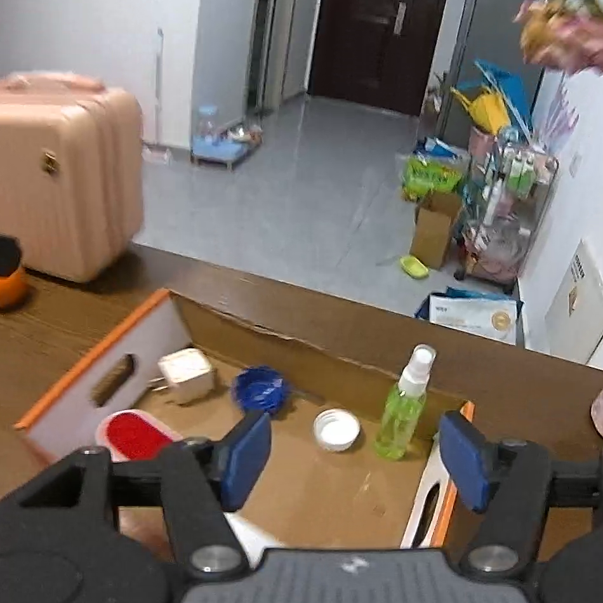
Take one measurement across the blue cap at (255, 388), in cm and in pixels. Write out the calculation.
Actual size ≈ 5.8 cm
Opposite edges: (233, 383), (289, 396)
Apparent size = √((289 - 233)² + (396 - 383)²) = 57 px
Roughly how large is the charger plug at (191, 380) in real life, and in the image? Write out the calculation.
Actual size ≈ 5.2 cm
Opposite edges: (180, 349), (198, 398)
Apparent size = √((198 - 180)² + (398 - 349)²) = 52 px
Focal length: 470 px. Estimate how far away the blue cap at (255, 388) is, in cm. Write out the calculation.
Depth = focal length · actual size / apparent size = 470 · 5.8 / 57 = 47.8 cm
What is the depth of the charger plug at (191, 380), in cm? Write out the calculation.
Depth = focal length · actual size / apparent size = 470 · 5.2 / 52 = 47.0 cm
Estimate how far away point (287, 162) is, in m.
2.978
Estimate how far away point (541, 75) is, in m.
2.469
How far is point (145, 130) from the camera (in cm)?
267.6
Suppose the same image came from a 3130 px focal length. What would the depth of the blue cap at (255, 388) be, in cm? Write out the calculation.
Depth = focal length · actual size / apparent size = 3130 · 5.8 / 57 = 318.5 cm
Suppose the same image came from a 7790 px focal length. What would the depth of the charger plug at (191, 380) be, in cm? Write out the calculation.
Depth = focal length · actual size / apparent size = 7790 · 5.2 / 52 = 779.0 cm
